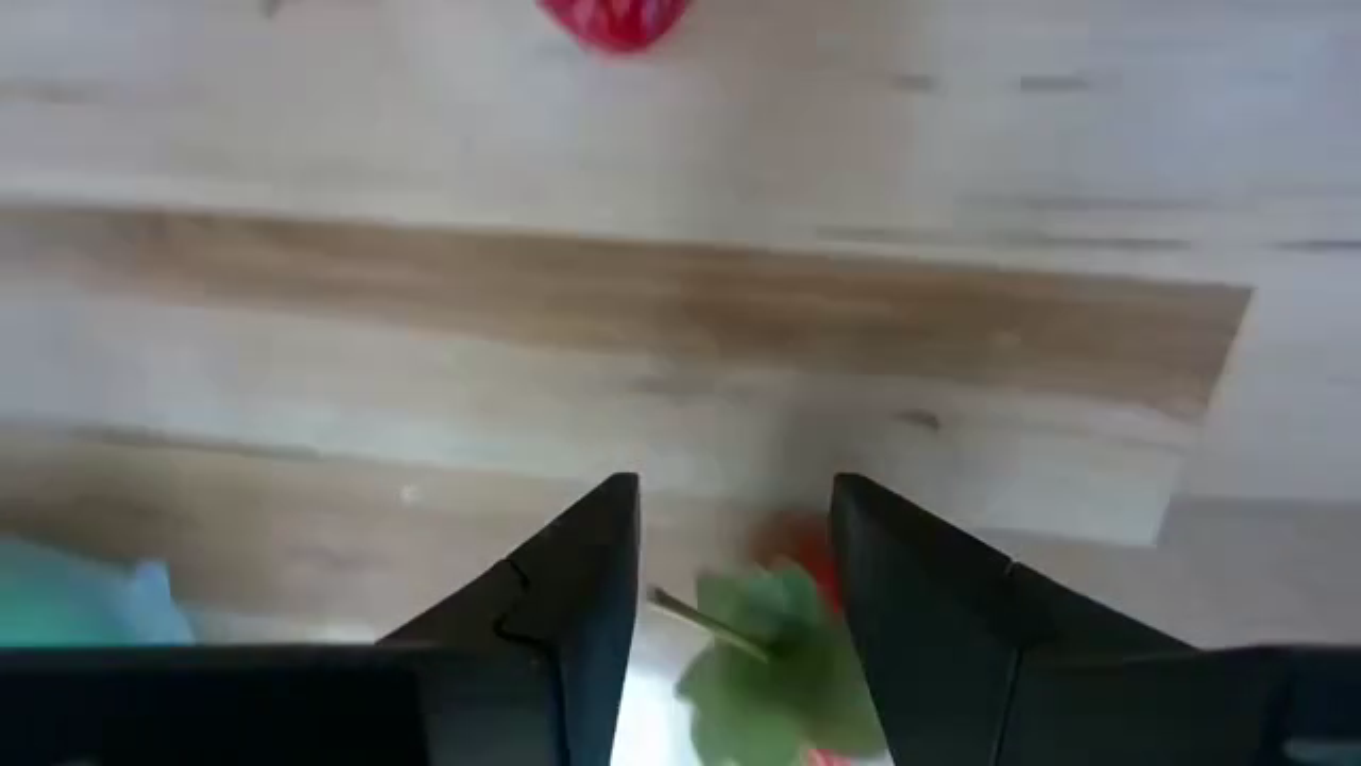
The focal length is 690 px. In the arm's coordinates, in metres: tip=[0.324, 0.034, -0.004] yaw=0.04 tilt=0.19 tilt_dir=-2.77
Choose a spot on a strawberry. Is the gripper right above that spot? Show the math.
Strawberry: at (770, 641)
Spot straight below the gripper: (755, 479)
Offset right in the picture ≈ 0.005 m
Offset up in the picture ≈ -0.026 m
Picture right, in the arm's axes = (cos(yaw), sin(yaw)) = (cos(0.04), sin(0.04)) = (0.999, 0.040)
Picture up, in the arm's axes = (-sin(yaw), cos(yaw)) = (-0.040, 0.999)
Move = offset right × picture right + offset up × picture up = 0.005 × (0.999, 0.040) + (-0.026) × (-0.040, 0.999) = (0.006, -0.026) m
Goal = tip + move = (0.324, 0.034) + (0.006, -0.026) = (0.330, 0.008) m
Length of the move = √(0.006² + (-0.026)²) = 0.027 m
Lined up (within 0.02 m)? 0.027 ≥ 0.02, so no
